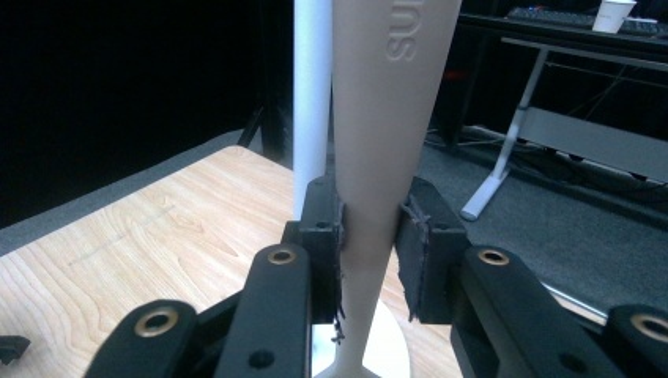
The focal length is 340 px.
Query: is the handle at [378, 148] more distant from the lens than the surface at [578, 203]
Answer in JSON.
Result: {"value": false}
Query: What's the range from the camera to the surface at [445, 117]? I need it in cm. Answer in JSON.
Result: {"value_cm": 180.7}
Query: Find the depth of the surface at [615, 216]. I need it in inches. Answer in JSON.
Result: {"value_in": 56.6}
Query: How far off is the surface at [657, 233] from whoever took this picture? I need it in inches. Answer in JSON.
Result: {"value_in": 53.3}
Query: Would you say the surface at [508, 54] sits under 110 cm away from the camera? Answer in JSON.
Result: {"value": false}
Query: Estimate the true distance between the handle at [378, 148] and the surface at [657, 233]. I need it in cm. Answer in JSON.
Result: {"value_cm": 182.0}
